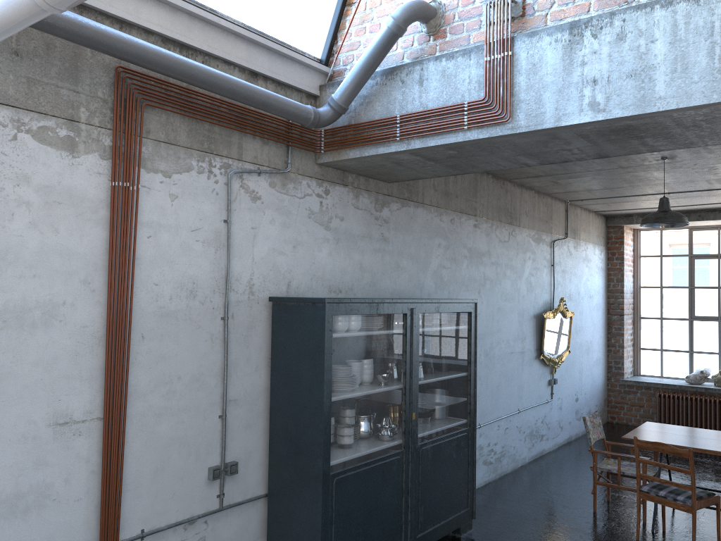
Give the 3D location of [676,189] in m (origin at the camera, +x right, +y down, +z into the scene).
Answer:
(4.53, -1.15, 8.93)

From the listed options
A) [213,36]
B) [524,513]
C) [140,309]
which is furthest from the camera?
[524,513]

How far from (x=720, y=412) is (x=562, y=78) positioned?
8.99m

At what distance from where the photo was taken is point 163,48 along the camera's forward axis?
3840 mm

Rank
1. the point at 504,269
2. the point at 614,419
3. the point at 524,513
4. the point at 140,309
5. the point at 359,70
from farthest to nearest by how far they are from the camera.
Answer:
the point at 614,419, the point at 504,269, the point at 524,513, the point at 359,70, the point at 140,309

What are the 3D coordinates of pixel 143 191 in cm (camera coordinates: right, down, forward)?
(-138, -50, 398)

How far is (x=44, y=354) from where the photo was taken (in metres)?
3.48

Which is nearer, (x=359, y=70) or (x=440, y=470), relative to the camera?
(x=359, y=70)

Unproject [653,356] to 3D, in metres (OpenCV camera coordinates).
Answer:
(5.65, 1.66, 12.04)

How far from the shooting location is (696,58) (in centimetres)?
354

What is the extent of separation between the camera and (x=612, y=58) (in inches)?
151

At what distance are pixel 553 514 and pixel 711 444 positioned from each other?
5.73 ft

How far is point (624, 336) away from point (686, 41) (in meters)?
9.04

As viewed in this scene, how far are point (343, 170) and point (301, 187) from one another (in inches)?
22.6

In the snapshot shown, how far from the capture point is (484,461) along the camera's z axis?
773cm

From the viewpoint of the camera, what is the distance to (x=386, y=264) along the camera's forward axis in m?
6.11

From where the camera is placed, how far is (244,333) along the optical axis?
4.64m

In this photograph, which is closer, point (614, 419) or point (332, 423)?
point (332, 423)

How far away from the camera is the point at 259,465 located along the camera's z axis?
4747mm

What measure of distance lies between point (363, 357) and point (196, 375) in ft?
4.23

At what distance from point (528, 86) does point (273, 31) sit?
2.04 m

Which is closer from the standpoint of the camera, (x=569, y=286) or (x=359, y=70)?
(x=359, y=70)

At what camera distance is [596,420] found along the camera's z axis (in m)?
7.22
